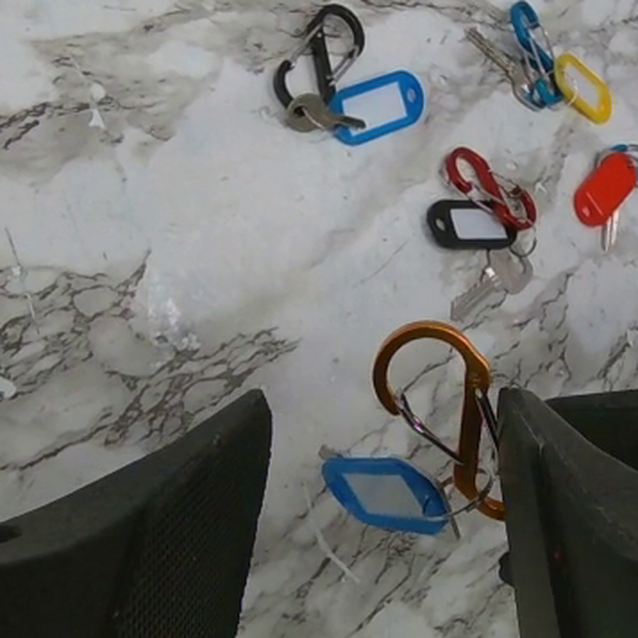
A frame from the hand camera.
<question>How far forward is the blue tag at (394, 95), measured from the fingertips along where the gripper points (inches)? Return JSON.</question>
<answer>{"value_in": 7}</answer>
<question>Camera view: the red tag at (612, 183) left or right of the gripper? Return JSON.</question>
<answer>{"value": "right"}</answer>
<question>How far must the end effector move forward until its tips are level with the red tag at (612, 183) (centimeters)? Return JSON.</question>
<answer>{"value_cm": 20}</answer>
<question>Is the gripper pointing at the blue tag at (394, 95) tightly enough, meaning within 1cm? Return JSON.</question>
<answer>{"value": false}</answer>
